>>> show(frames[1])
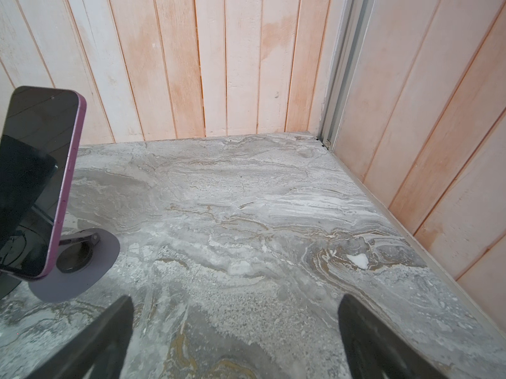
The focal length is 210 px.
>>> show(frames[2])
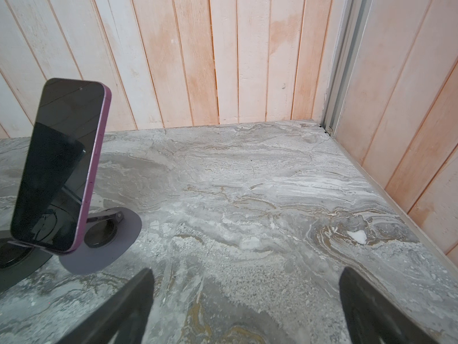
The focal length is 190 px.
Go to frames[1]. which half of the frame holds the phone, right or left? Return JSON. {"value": "left"}
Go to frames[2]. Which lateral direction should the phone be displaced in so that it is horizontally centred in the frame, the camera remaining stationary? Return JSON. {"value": "right"}
